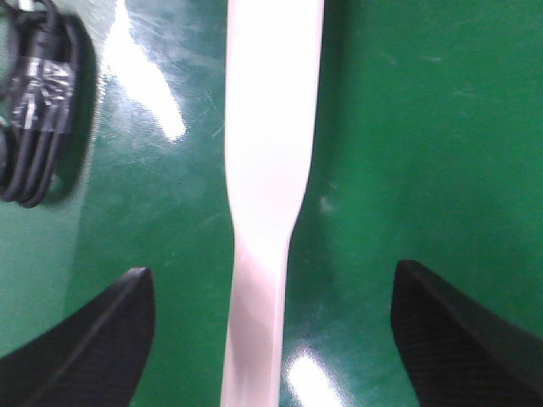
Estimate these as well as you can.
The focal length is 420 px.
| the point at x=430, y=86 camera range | 0.23 metres |
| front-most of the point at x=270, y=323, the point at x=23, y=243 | the point at x=270, y=323 |
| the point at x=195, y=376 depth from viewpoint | 0.26 metres |
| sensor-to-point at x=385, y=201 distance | 0.24 metres |
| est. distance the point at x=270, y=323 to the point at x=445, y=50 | 0.17 metres |
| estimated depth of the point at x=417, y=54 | 0.22 metres |
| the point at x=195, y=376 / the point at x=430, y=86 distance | 0.22 metres |
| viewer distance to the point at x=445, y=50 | 0.22 metres |
